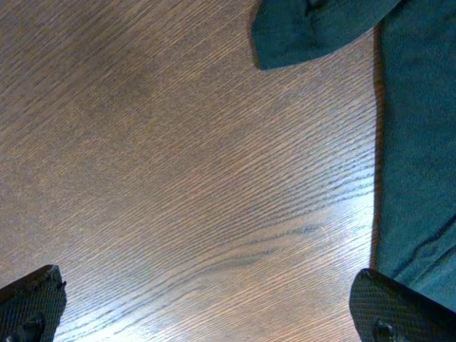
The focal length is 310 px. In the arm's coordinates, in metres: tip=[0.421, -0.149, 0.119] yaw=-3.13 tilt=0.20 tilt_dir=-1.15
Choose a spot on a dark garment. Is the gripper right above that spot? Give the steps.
Dark garment: at (445, 251)
Spot straight below the gripper: (222, 176)
Offset right in the image ≈ 0.157 m
Offset up in the image ≈ -0.049 m
Image right, in the arm's axes = (cos(yaw), sin(yaw)) = (cos(-3.13), sin(-3.13)) = (-1.000, -0.012)
Image up, in the arm's axes = (-sin(yaw), cos(yaw)) = (0.012, -1.000)
Move = offset right × image right + offset up × image up = 0.157 × (-1.000, -0.012) + (-0.049) × (0.012, -1.000) = (-0.158, 0.047) m
Target = tip + move = (0.421, -0.149) + (-0.158, 0.047) = (0.263, -0.102) m
Distance to move = √((-0.158)² + 0.047²) = 0.165 m
Lined up (within 0.02 m)? 0.165 ≥ 0.02, so no
